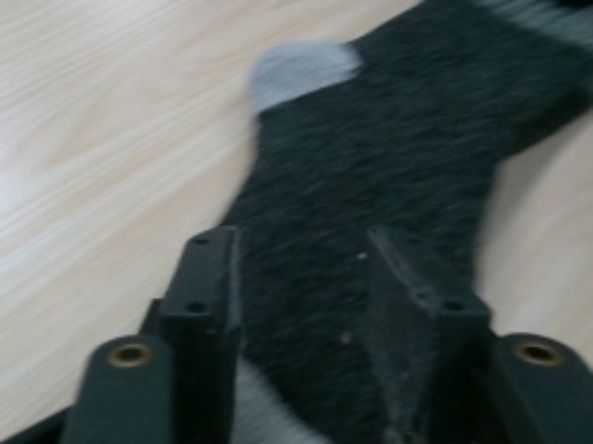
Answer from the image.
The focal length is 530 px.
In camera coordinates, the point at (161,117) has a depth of 9.4 in.
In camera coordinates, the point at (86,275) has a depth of 7.3 in.
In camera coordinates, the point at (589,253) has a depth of 7.5 in.
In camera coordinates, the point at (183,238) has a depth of 7.7 in.
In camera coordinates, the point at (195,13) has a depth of 11.8 in.
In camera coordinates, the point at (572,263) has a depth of 7.4 in.
